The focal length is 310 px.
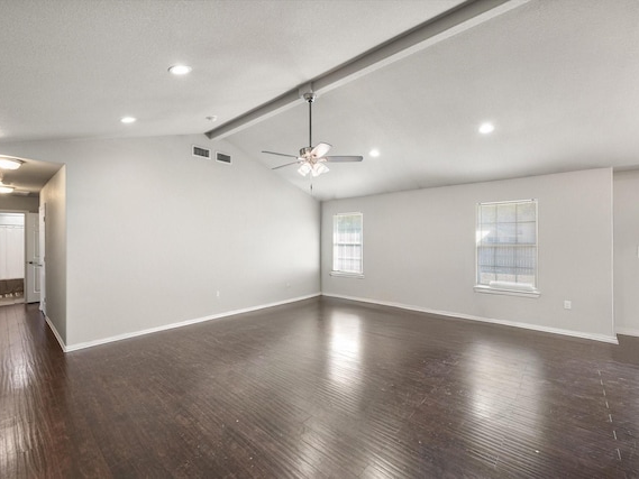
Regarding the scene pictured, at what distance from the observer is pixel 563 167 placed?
4.97 meters

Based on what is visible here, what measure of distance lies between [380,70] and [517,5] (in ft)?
4.59

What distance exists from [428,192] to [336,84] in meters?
3.65

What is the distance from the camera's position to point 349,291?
309 inches

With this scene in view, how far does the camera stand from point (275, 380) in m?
3.31

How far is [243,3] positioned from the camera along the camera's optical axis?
1.90 meters

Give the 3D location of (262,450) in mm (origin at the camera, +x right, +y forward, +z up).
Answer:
(-412, 2208, -1507)

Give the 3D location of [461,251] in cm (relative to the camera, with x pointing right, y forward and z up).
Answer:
(272, 607, -24)

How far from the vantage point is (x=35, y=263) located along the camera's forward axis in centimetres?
691

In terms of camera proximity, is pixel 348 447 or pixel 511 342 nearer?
pixel 348 447

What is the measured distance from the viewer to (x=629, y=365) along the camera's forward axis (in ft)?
12.5

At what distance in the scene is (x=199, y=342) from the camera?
177 inches

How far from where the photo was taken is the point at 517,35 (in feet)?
9.14

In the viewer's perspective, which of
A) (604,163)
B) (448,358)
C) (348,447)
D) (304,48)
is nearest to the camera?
(348,447)

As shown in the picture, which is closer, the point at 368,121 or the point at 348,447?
the point at 348,447

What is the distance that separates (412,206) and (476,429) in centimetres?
481

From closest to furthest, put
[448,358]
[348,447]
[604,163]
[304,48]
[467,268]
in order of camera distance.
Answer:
[348,447]
[304,48]
[448,358]
[604,163]
[467,268]

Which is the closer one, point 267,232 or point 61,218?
point 61,218

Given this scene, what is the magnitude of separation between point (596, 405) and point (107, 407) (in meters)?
4.42

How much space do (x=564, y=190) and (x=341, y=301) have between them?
189 inches

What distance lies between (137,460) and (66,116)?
3215mm

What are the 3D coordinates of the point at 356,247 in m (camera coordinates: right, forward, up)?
(0.92, 7.81, -0.20)

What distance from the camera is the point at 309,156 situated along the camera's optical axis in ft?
11.7
